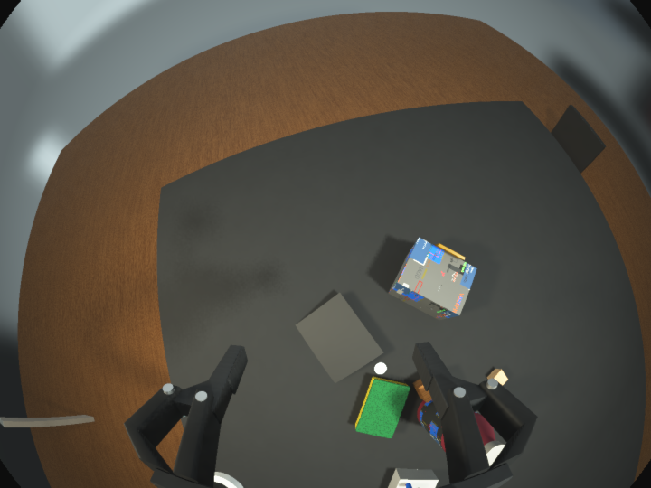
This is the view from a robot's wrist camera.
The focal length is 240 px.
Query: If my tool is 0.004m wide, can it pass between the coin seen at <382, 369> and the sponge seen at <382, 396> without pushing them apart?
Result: Yes.
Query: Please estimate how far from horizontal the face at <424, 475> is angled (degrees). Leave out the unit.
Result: 89
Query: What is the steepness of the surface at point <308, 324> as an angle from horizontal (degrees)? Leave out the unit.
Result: 15
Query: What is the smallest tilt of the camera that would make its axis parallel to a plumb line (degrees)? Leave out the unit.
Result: 22
